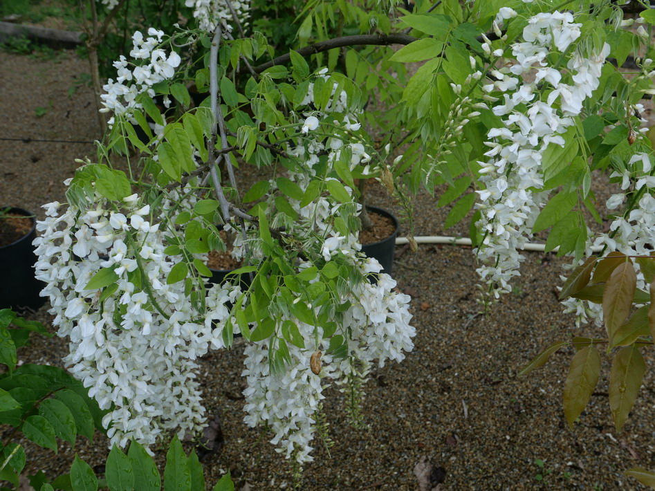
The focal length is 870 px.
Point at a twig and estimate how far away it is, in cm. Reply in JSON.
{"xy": [214, 113], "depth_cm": 102.6}
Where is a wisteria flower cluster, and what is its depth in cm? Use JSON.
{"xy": [528, 138], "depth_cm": 87.0}
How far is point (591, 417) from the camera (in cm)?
129.8
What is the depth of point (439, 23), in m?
1.012
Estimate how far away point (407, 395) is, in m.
1.357
